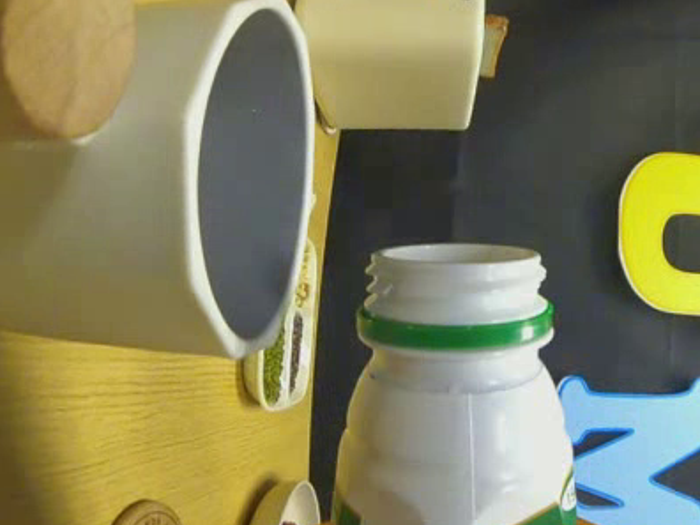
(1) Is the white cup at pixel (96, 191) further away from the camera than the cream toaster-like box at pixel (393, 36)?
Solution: no
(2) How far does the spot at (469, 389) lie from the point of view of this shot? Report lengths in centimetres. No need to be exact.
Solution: 10 centimetres
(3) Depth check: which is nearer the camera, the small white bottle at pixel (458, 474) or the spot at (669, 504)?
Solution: the small white bottle at pixel (458, 474)
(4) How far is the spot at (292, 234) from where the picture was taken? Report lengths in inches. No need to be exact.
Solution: 7 inches
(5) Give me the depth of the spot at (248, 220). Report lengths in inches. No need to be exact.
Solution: 7 inches
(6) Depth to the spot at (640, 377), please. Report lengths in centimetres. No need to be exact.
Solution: 83 centimetres
